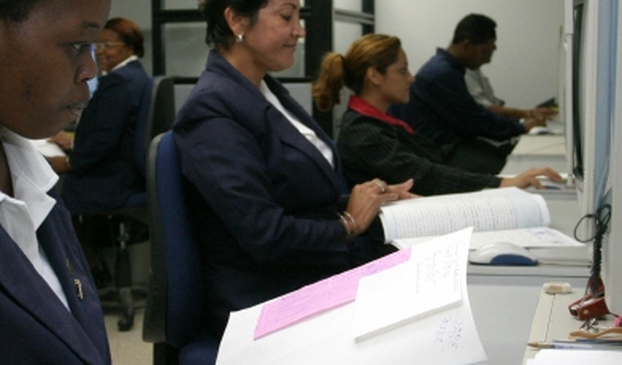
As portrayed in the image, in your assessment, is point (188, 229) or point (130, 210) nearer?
point (188, 229)

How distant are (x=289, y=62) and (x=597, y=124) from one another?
145 centimetres

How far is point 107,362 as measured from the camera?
1.03 metres

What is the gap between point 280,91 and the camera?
2.18 metres

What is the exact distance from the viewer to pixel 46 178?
1.07m

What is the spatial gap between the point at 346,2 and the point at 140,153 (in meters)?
2.87

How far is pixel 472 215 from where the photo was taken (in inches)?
72.4

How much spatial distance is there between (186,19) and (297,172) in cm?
297

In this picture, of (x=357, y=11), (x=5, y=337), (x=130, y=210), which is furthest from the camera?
(x=357, y=11)

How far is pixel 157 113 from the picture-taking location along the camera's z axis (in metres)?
3.84

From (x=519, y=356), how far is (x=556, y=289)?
0.09m

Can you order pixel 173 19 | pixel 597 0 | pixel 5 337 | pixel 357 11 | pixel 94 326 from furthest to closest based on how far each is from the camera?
pixel 357 11 > pixel 173 19 > pixel 94 326 > pixel 5 337 > pixel 597 0

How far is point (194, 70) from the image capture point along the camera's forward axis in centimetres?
489

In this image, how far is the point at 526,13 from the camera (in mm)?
6463

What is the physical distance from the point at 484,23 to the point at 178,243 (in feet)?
12.7

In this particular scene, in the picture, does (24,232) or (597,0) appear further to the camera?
(24,232)

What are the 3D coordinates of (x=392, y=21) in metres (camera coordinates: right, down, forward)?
(0.55, -1.08, 6.66)

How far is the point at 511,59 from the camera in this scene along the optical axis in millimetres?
6516

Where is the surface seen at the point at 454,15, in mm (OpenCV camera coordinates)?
(944, -1105, 6580)

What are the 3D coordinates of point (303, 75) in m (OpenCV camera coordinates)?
(-0.04, -0.51, 4.74)

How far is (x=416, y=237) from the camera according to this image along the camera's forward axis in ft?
5.85

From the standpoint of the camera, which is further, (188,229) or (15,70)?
(188,229)

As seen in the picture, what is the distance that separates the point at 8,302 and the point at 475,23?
4.64m
